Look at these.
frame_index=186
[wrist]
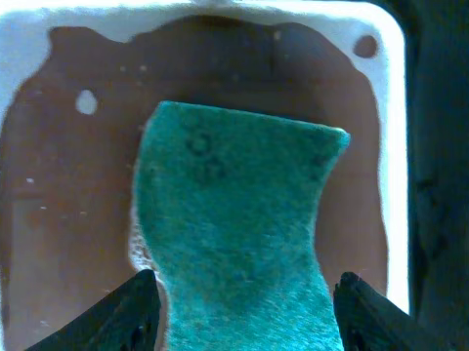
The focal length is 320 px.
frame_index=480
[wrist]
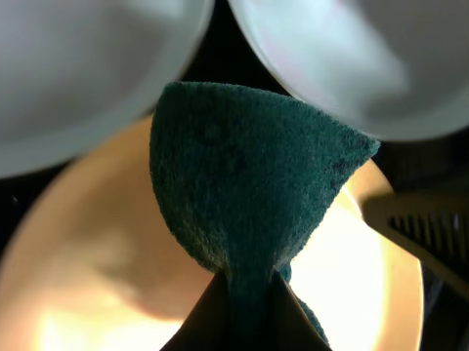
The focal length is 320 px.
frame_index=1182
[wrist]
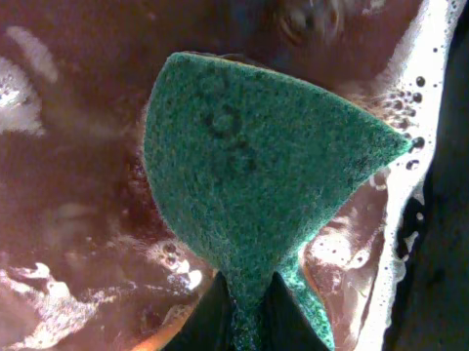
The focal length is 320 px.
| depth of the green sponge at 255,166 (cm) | 7.8 |
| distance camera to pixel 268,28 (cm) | 8.8 |
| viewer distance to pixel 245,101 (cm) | 7.6 |
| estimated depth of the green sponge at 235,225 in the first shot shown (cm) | 10.7 |
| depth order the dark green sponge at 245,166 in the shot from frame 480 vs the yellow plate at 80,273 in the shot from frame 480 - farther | yellow plate |
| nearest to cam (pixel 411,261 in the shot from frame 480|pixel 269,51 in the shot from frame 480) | pixel 269,51 in the shot from frame 480 |
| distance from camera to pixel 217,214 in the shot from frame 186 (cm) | 10.7 |
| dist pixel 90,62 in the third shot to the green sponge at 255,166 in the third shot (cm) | 5.3 |
